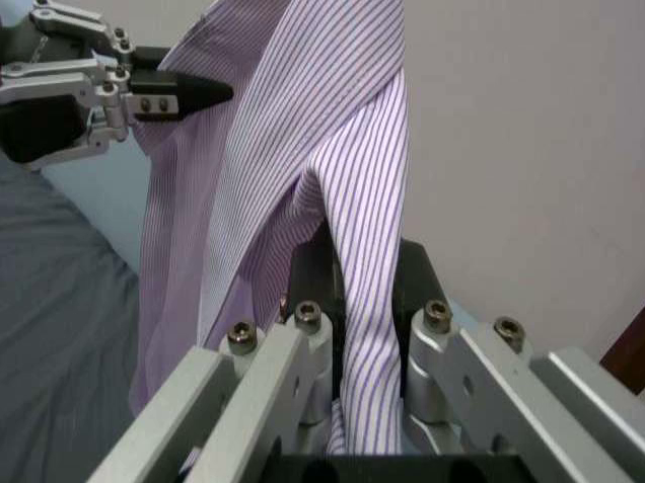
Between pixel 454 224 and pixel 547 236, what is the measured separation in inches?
5.94

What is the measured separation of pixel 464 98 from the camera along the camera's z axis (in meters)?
0.57

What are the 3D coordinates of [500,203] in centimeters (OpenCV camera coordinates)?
(31.9, -5.2, 58.8)

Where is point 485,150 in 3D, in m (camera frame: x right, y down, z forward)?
(0.286, -0.120, 0.578)

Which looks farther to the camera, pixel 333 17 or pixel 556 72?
pixel 556 72

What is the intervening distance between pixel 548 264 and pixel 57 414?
34.79 inches

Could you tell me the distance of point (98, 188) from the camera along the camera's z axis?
2.889 feet

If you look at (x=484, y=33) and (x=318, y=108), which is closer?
(x=318, y=108)

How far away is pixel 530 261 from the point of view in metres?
0.59

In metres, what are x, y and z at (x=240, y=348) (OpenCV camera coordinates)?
(-0.022, 0.021, 0.087)

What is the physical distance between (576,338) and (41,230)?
3.965 feet

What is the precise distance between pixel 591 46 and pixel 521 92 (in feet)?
0.31

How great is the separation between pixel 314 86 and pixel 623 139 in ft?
1.91

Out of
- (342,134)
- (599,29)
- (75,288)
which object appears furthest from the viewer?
(75,288)

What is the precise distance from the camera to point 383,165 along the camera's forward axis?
11.6 centimetres

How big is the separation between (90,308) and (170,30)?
507mm

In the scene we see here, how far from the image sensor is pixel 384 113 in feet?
0.40

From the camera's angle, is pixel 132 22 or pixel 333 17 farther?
pixel 132 22

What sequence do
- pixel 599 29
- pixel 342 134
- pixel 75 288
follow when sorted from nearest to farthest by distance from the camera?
pixel 342 134
pixel 599 29
pixel 75 288

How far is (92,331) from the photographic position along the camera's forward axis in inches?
27.93

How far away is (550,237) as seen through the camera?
22.19 inches

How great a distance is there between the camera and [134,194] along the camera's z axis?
839 millimetres

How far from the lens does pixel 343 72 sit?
0.12 meters
